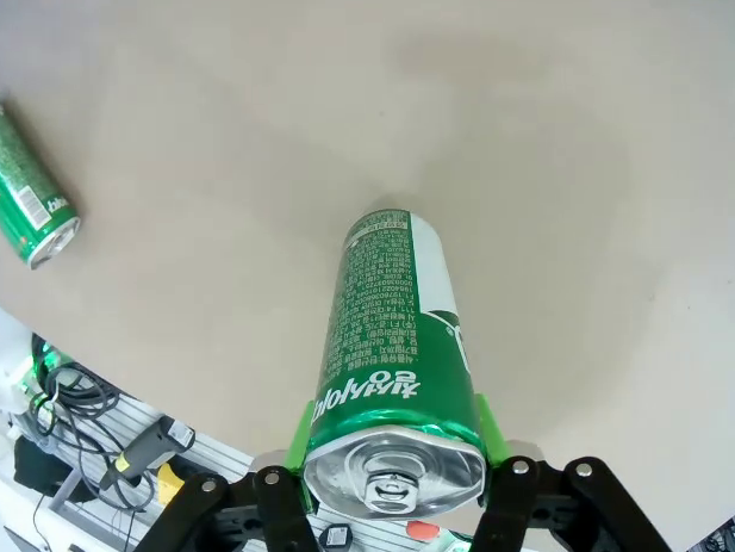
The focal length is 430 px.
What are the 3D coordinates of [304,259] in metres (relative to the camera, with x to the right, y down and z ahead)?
(-0.034, -0.009, 0.229)

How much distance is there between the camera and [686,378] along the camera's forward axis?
0.219 m

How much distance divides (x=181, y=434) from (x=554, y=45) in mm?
489

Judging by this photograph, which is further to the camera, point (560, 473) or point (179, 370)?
point (179, 370)

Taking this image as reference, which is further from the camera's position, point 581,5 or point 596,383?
point 596,383

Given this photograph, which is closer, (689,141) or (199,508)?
(199,508)

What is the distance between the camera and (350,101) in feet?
0.616

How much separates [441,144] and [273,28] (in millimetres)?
96

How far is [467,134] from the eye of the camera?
7.32 inches

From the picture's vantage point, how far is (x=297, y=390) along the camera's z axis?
10.81 inches

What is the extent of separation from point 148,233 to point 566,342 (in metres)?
0.256

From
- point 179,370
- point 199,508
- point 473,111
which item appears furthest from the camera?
point 179,370

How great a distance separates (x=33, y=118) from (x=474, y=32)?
0.276m

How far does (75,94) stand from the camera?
20.8 cm

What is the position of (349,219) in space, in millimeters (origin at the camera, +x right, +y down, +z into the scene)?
(-9, -28, 215)

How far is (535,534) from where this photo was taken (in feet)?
1.039

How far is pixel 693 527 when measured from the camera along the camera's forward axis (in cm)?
28.9

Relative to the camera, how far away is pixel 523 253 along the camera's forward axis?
20.7cm

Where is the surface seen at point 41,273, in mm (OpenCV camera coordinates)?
(-261, -4, 279)

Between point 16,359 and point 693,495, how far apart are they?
28.15 inches

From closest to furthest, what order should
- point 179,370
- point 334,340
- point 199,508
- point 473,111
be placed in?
point 199,508
point 334,340
point 473,111
point 179,370

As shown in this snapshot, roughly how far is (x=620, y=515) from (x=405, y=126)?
17.1cm

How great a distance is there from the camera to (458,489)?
0.100m
